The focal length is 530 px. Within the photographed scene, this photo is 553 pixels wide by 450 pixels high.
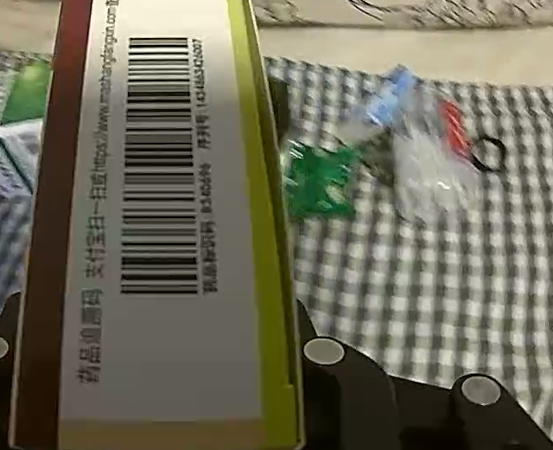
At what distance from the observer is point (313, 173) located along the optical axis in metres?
0.419

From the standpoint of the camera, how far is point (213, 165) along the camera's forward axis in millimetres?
92

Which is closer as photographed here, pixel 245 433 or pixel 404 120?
pixel 245 433

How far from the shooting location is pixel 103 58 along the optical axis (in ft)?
0.317

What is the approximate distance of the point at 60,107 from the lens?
0.297ft

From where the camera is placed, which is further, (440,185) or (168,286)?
(440,185)

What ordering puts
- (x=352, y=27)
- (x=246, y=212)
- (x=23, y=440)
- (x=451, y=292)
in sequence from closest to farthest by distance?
(x=23, y=440) < (x=246, y=212) < (x=451, y=292) < (x=352, y=27)

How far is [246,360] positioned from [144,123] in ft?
0.148

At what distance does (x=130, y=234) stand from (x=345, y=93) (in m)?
0.438

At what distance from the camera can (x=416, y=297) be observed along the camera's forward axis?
14.98 inches

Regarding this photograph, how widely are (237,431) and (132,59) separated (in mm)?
71

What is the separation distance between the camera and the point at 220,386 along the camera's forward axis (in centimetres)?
7.7

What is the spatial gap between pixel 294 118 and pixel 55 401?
43.0cm

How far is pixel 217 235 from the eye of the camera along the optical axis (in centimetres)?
8.7

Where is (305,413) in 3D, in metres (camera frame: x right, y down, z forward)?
(0.006, 0.030, 0.081)

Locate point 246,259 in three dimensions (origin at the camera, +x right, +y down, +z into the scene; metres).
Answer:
(-0.005, 0.005, 0.086)

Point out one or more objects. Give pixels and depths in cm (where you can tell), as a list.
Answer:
- checked cloth (545,310): 36.5 cm
- black ring (489,156)
- long medicine carton (161,215): 8.7 cm

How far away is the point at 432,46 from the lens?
0.532 meters
